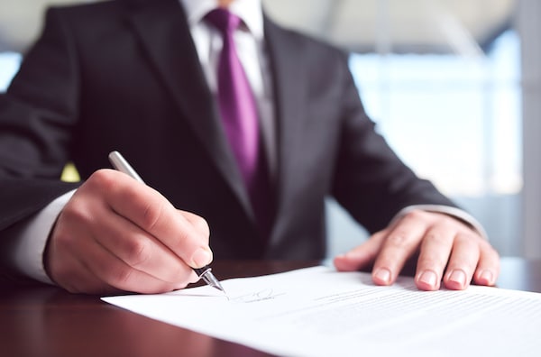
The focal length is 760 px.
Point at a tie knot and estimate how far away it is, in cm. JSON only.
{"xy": [224, 20], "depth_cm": 105.4}
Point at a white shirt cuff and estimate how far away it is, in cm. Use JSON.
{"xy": [447, 212], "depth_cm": 84.4}
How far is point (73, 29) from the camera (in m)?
1.022
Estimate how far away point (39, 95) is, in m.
0.970
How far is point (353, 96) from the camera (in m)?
1.170
